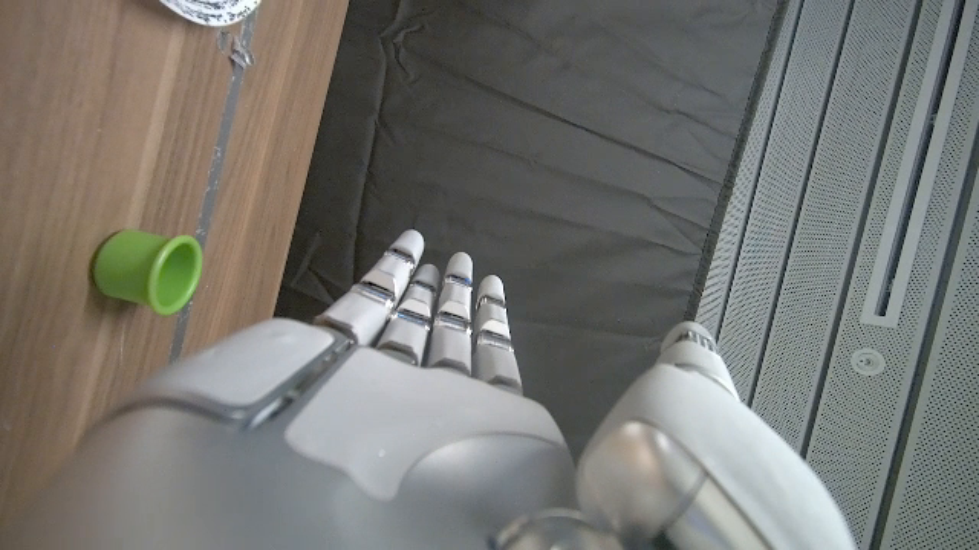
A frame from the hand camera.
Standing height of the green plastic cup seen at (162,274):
1.3 in
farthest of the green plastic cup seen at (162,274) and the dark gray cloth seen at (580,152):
the dark gray cloth
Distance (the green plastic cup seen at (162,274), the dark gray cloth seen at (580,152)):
25.2 in
